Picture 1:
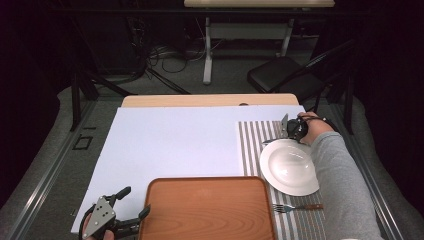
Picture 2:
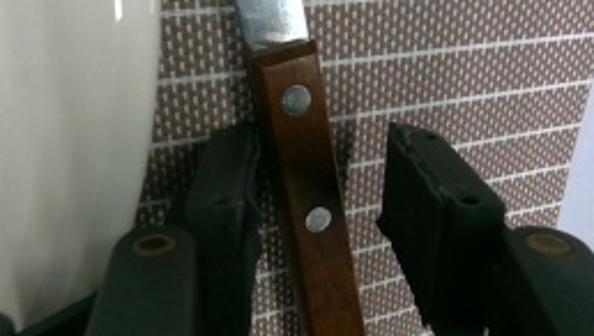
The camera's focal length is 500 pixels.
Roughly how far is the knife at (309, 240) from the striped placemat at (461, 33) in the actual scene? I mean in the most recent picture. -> 2.4 in
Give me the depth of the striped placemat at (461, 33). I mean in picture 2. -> Depth: 4.5 in.
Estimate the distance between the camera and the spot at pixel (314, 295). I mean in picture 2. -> Roughly 3.8 in from the viewpoint.
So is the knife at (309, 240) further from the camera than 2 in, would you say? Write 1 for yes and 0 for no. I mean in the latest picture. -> 1
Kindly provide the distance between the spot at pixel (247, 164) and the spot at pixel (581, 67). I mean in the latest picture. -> I get 4.0 in.
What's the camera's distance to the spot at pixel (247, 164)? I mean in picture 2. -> I'd say 3.1 in.
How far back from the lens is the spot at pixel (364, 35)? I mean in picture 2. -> Looks like 4.1 in.
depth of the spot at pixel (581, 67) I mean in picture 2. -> Estimated at 5.2 in.
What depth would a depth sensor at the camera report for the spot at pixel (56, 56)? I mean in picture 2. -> Its depth is about 3.1 in.
